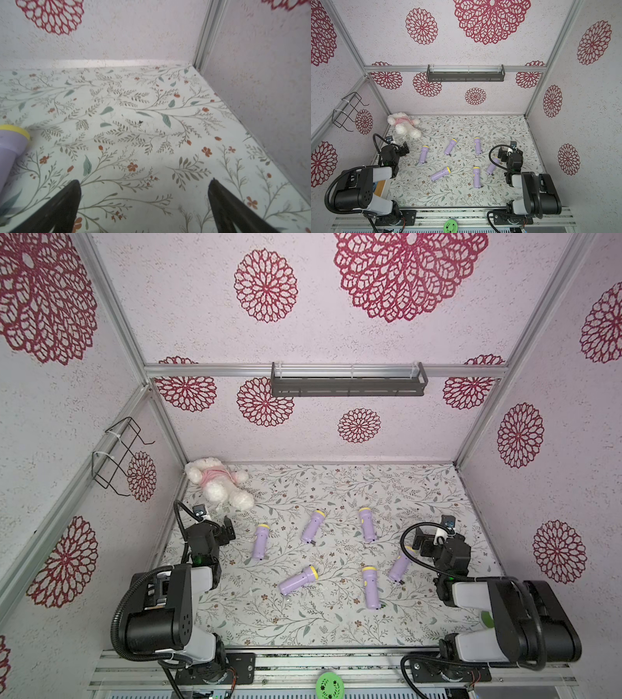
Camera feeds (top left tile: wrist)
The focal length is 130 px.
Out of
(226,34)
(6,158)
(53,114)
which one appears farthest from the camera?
(226,34)

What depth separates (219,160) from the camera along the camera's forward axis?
223mm

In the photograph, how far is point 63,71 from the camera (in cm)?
37.4

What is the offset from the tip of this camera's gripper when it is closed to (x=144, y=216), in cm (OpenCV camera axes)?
(-0.7, 6.4, 6.4)

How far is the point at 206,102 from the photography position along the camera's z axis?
13.02 inches

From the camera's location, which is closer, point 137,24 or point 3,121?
point 3,121

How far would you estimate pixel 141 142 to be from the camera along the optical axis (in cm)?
23.1

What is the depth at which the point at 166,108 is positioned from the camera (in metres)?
0.301

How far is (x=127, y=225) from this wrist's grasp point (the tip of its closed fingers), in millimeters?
93

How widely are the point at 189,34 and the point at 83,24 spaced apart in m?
0.348

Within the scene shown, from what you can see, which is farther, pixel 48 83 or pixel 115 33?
pixel 115 33

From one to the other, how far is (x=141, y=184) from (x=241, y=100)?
0.322 metres

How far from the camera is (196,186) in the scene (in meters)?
0.191

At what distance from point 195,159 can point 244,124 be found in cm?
21.3

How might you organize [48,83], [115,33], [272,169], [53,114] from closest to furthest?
[272,169]
[53,114]
[48,83]
[115,33]

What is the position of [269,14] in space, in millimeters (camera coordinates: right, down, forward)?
(228, -192, 279)

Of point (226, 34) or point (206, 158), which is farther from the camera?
point (226, 34)

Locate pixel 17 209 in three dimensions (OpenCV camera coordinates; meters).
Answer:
(-0.166, 0.104, 0.145)

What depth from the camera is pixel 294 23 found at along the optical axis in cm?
24.4

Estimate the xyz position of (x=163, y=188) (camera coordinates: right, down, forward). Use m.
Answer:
(0.009, 0.094, 0.184)

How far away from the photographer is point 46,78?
0.344 meters

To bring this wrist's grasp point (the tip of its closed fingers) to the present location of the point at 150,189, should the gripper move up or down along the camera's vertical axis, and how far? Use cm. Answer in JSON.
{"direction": "down", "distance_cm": 4.5}

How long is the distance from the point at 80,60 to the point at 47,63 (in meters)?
0.101

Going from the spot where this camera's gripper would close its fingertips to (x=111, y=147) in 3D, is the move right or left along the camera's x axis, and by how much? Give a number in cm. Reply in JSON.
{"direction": "left", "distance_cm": 6.8}

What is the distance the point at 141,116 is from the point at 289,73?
282 millimetres

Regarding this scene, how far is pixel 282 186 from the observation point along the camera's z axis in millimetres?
205

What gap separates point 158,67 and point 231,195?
42.3 cm
